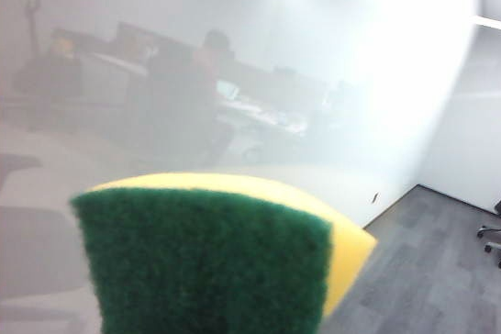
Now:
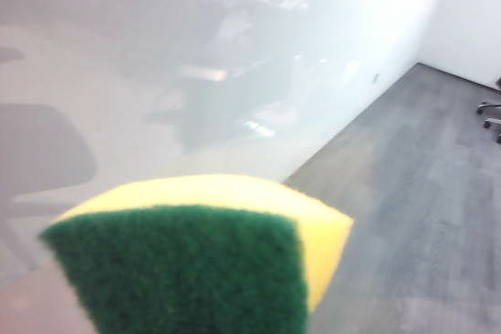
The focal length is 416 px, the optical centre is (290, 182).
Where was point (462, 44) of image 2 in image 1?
[459, 169]
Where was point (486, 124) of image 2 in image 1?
[487, 248]
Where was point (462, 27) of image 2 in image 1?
[458, 155]
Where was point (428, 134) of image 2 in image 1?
[428, 254]
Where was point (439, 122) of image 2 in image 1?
[439, 243]
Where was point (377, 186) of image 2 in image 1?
[376, 307]
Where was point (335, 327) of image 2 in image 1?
out of view
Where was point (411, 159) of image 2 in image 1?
[411, 279]
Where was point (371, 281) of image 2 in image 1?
out of view
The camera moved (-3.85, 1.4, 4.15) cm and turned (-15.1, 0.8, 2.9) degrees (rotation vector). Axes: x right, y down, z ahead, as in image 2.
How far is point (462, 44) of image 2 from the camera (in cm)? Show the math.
Same point in image 1: (459, 169)
Lens distortion: small
Corrected for the turn = (459, 169) rotated by (15.1, -0.8, -2.9) degrees = (456, 47)
Shift in x = 456 - 462 = -6 px, too small to triangulate
Depth ≈ 469.4 cm
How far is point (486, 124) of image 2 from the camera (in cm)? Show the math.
Same point in image 1: (487, 248)
Lens distortion: small
Corrected for the turn = (487, 248) rotated by (15.1, -0.8, -2.9) degrees = (479, 128)
Shift in x = 479 - 486 = -7 px, too small to triangulate
Depth ≈ 411.7 cm
